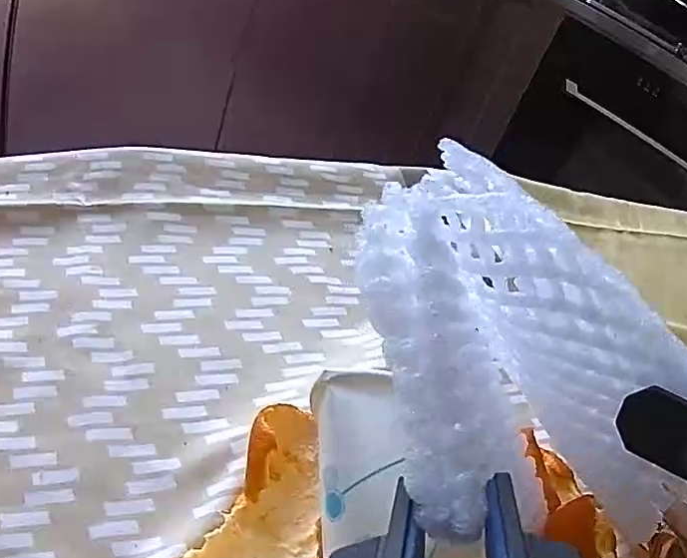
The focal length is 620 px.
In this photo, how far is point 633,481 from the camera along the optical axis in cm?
13.8

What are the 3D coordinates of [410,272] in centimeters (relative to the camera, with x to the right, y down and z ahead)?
(1.3, -0.1, 11.6)

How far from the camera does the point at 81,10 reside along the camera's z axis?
1.753 ft

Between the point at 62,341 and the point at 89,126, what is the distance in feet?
1.647

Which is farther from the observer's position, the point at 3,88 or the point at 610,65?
the point at 610,65

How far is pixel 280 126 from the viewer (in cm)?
93.8

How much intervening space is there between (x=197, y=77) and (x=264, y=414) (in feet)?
2.118

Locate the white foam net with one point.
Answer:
[493, 314]

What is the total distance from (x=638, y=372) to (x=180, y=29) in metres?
0.671

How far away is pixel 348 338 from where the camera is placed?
251 millimetres

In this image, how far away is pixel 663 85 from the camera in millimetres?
1391

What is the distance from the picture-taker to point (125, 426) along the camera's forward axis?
0.187m

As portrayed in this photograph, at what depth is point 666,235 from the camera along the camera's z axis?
0.464 metres

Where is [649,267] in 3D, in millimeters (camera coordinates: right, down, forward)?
(218, -12, 402)

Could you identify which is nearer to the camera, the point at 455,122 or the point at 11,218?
the point at 11,218

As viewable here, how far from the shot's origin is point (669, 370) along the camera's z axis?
12.4cm

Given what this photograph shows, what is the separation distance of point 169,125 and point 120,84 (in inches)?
4.32

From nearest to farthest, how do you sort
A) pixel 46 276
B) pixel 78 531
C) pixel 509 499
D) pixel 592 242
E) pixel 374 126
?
pixel 509 499
pixel 78 531
pixel 46 276
pixel 592 242
pixel 374 126
